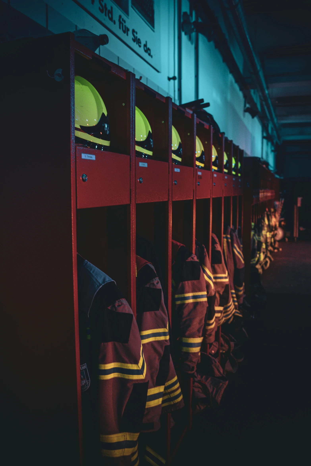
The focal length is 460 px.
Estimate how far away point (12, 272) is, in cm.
159.2
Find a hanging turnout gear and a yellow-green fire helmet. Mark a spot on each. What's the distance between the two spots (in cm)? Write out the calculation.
Hanging turnout gear: pixel (155, 346), depth ≈ 195.7 cm
Yellow-green fire helmet: pixel (89, 116), depth ≈ 165.3 cm
Difference across the image ≈ 93.8 cm
Depth difference = 195.7 − 165.3 = 30.4 cm
Total distance = √(difference across the image² + depth difference²) = √(93.8² + 30.4²) = 98.6 cm
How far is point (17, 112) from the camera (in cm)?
153.4
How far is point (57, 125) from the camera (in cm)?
147.5
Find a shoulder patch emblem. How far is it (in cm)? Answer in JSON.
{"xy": [84, 378], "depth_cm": 162.7}
